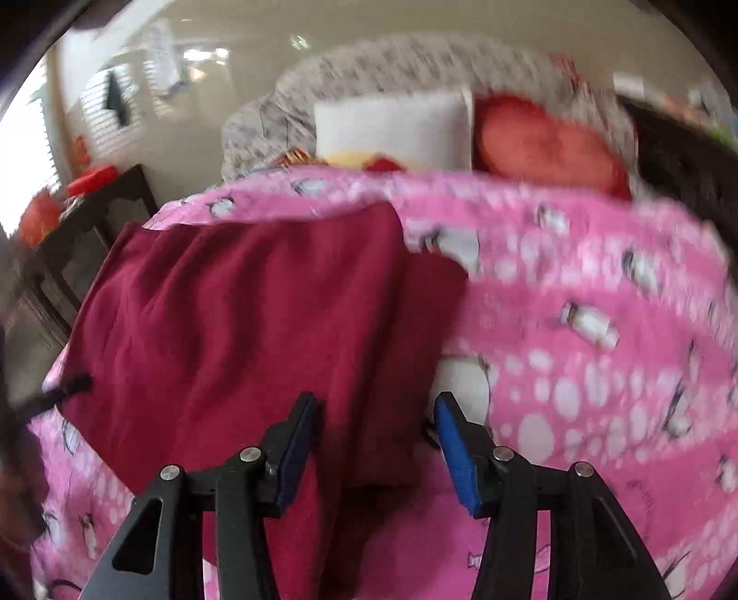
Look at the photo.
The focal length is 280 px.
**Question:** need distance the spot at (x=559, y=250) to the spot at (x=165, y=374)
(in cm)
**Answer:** About 31.6 centimetres

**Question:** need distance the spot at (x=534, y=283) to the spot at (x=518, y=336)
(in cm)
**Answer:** About 6.6 centimetres

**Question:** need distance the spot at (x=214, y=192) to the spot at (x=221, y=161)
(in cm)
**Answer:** About 106.5 centimetres

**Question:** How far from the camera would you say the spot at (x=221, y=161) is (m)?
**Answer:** About 1.069 metres

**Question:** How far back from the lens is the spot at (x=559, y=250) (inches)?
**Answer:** About 7.8 inches

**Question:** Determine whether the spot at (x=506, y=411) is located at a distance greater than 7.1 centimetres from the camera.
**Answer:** Yes

